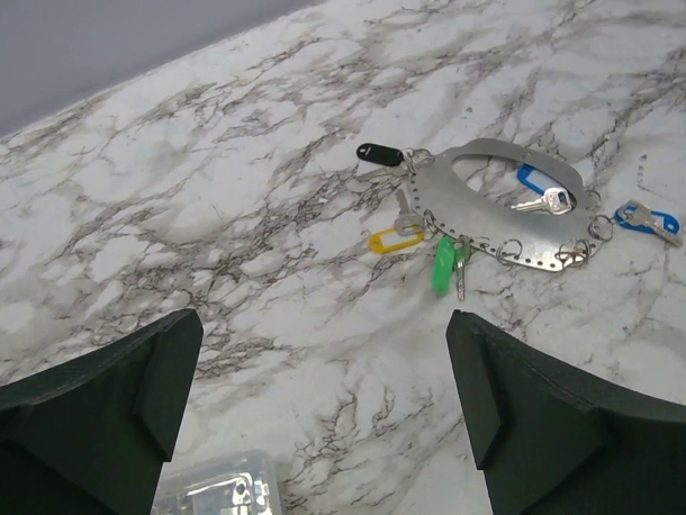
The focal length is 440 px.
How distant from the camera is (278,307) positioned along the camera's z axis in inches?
14.50

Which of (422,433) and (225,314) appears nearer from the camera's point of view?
(422,433)

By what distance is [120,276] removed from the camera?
15.87 inches

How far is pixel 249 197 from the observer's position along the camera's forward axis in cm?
43.4

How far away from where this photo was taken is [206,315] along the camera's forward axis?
0.37m

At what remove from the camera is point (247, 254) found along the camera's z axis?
399 millimetres

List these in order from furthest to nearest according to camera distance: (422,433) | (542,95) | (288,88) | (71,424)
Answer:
(288,88) → (542,95) → (422,433) → (71,424)

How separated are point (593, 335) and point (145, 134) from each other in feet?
1.60

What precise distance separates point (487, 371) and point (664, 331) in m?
0.29

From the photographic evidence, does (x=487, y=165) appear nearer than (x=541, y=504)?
No

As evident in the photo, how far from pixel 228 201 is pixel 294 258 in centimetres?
9.8

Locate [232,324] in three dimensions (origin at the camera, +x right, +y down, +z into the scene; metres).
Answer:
(-0.092, 0.056, 0.365)

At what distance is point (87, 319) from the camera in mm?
383

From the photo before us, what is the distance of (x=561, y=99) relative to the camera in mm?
455

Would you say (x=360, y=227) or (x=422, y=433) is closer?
(x=422, y=433)

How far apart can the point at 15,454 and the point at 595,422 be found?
0.09 metres

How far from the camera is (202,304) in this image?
37.8 centimetres

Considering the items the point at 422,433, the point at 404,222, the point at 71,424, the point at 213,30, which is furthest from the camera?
the point at 213,30

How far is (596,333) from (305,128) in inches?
13.23

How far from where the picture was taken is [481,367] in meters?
0.12

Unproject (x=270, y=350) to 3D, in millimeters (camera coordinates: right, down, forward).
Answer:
(-58, 74, 350)

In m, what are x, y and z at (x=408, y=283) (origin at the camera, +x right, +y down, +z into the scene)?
(0.054, 0.022, 0.366)

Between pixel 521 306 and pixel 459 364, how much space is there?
227 mm
